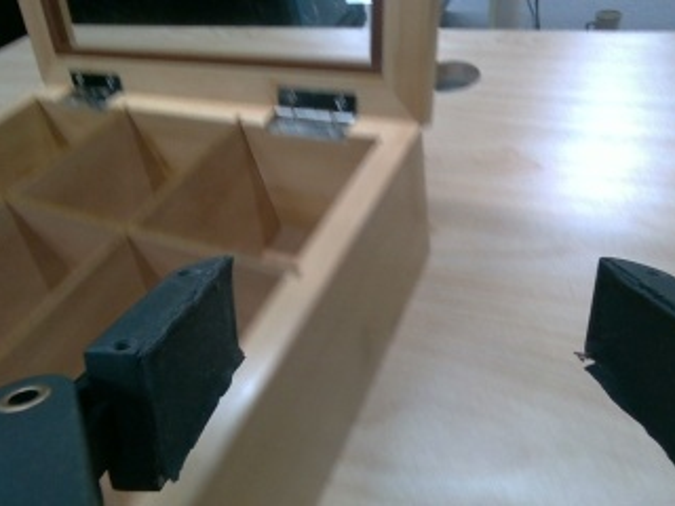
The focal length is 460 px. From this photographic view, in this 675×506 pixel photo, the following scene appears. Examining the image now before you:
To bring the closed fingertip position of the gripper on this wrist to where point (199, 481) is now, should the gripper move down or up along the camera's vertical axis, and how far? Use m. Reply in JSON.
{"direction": "down", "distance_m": 0.043}

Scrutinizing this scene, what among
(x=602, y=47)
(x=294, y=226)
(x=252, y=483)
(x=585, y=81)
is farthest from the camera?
(x=602, y=47)

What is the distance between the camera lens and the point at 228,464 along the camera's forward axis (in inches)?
4.25

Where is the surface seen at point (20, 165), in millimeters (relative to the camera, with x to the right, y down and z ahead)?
(-172, -48, 263)

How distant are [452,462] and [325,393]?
0.179ft

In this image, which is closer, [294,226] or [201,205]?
[201,205]

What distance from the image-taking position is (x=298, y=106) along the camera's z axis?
0.202m

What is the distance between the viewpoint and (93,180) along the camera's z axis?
0.231 m

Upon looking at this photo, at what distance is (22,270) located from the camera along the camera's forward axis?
0.202 meters

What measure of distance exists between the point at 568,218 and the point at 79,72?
0.877 feet

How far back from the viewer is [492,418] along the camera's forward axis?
16.7cm

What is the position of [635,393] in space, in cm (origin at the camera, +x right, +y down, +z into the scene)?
(5.2, 2.5, 7.6)

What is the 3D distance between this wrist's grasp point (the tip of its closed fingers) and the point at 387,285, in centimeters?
6.9

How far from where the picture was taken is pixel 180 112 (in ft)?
0.728

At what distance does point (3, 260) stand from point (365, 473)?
0.550ft

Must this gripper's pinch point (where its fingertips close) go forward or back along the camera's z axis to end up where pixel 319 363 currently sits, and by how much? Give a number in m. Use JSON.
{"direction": "forward", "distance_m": 0.028}

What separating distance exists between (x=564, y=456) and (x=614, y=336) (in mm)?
95

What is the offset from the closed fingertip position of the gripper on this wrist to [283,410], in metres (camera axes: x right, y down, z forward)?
(-0.032, 0.036, 0.015)

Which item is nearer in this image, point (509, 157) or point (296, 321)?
point (296, 321)

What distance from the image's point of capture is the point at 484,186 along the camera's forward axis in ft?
0.828

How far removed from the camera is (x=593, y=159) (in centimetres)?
24.8

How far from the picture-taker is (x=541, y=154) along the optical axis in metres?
0.260

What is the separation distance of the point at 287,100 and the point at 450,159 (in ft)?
0.382

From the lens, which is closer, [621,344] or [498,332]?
[621,344]

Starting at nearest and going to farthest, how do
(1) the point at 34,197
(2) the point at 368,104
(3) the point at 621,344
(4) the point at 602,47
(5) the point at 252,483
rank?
(3) the point at 621,344, (5) the point at 252,483, (2) the point at 368,104, (1) the point at 34,197, (4) the point at 602,47

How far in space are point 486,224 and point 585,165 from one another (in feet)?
0.237

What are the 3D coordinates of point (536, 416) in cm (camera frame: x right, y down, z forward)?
(7.4, 6.0, 16.3)
